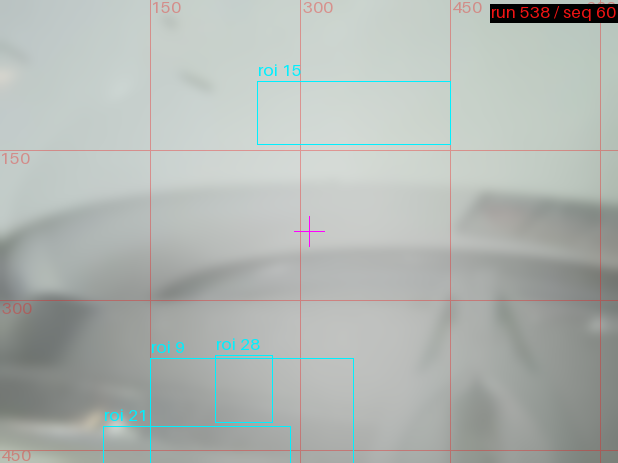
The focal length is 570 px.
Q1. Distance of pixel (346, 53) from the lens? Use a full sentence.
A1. From the look of it, pixel (346, 53) is 9.6 centimetres from the camera.

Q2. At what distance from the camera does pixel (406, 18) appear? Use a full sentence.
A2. Seen from the camera, pixel (406, 18) lies at a depth of 8.7 centimetres.

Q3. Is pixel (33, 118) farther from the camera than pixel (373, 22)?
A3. Yep

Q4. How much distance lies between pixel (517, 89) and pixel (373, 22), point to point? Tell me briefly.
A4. The distance separating pixel (517, 89) and pixel (373, 22) is roughly 2.6 centimetres.

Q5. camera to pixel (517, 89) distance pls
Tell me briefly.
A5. Measured from the camera, pixel (517, 89) is 9.2 centimetres away.

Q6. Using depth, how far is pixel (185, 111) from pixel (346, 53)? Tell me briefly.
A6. The estimated distance from pixel (346, 53) to pixel (185, 111) is 4.0 centimetres.

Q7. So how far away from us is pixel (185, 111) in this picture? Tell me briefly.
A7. Along the camera's viewing axis, pixel (185, 111) is 12.3 centimetres out.

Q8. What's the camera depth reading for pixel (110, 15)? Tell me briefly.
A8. The z-distance from the camera to pixel (110, 15) is 10.9 centimetres.

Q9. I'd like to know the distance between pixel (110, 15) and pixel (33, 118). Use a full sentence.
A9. Taking depth into account, pixel (110, 15) and pixel (33, 118) are 4.4 centimetres apart.

